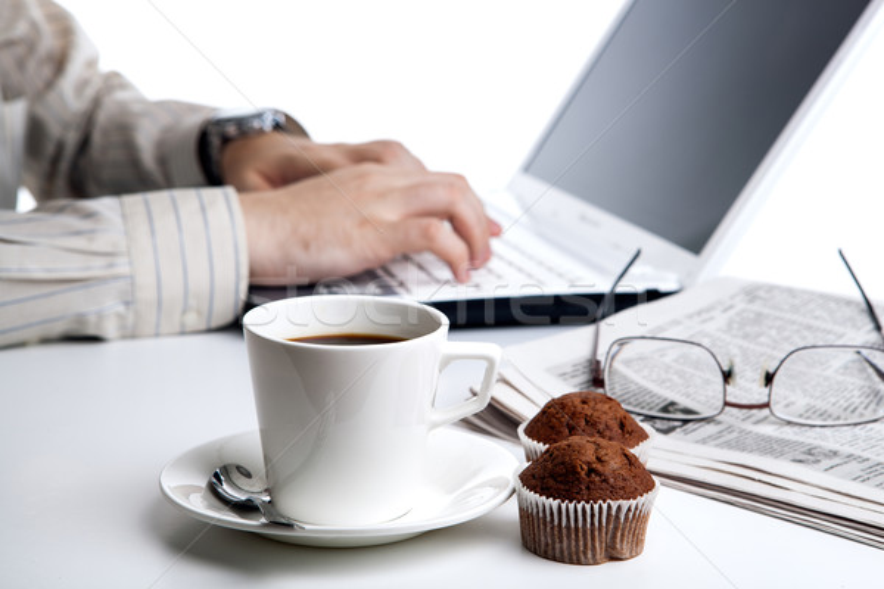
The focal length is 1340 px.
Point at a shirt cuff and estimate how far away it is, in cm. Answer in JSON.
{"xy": [186, 259], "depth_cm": 84.3}
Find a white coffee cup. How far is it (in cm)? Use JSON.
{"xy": [352, 404], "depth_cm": 52.7}
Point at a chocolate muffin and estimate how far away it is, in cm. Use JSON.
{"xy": [585, 502], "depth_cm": 53.4}
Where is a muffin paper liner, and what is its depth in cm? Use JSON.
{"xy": [584, 526], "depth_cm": 53.7}
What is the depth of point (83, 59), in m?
1.262
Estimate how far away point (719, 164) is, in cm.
93.3
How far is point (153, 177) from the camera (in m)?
1.211
